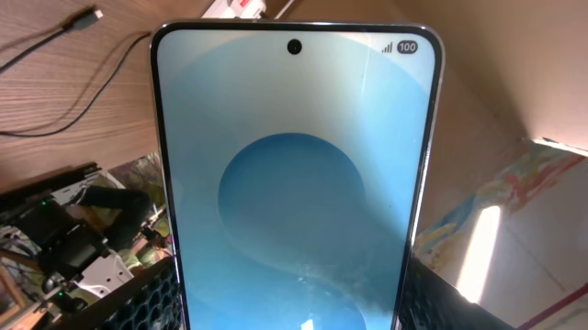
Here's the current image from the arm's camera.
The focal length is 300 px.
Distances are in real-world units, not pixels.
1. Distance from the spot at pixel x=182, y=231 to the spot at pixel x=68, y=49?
About 0.344 m
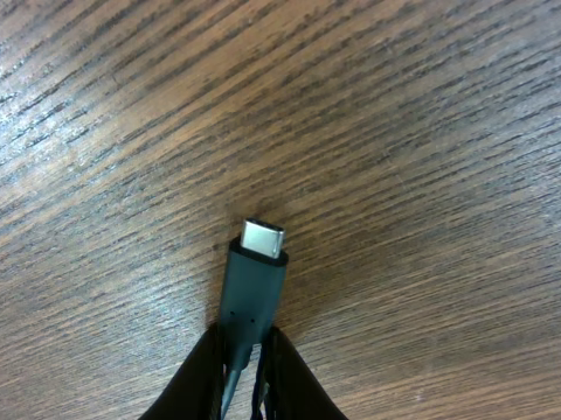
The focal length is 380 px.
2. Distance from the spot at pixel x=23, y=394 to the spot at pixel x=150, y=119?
About 0.093 m
